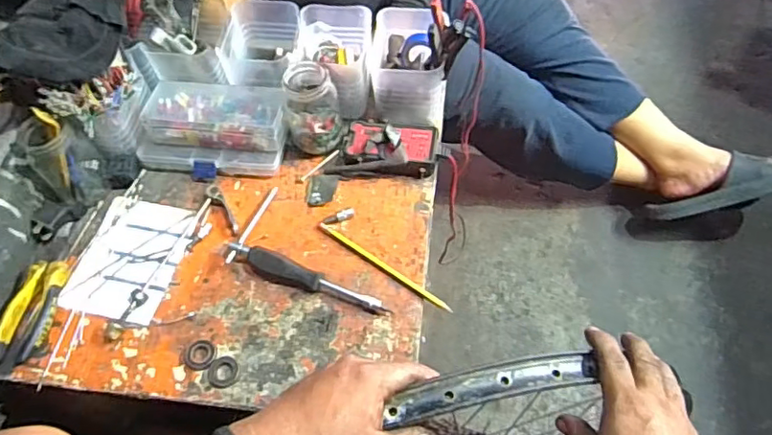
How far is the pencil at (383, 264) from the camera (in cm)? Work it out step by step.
Opposite edges: (319, 223), (451, 312)
Actual size parallel to the image plane ~ 17.1 cm
Size in the image = sqrt((451 - 319)**2 + (312 - 223)**2) = 159 px
Focal length ~ 570 px
Distance = focal length * actual size / size in the image = 570 * 17.1 / 159 = 61.3 cm
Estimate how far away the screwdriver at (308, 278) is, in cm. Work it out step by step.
Opposite edges: (227, 246), (391, 312)
Actual size parallel to the image plane ~ 18.7 cm
Size in the image = sqrt((391 - 227)**2 + (312 - 246)**2) = 177 px
Distance = focal length * actual size / size in the image = 570 * 18.7 / 177 = 60.2 cm
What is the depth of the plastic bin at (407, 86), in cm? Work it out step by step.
Opposite edges: (412, 7), (405, 125)
Actual size parallel to the image plane ~ 14.6 cm
Size in the image = sqrt((412 - 405)**2 + (125 - 7)**2) = 118 px
Distance = focal length * actual size / size in the image = 570 * 14.6 / 118 = 70.5 cm
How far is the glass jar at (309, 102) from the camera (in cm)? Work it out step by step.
Opposite edges: (303, 61), (320, 155)
Actual size parallel to the image plane ~ 11.2 cm
Size in the image = sqrt((320 - 303)**2 + (155 - 61)**2) = 96 px
Distance = focal length * actual size / size in the image = 570 * 11.2 / 96 = 66.5 cm
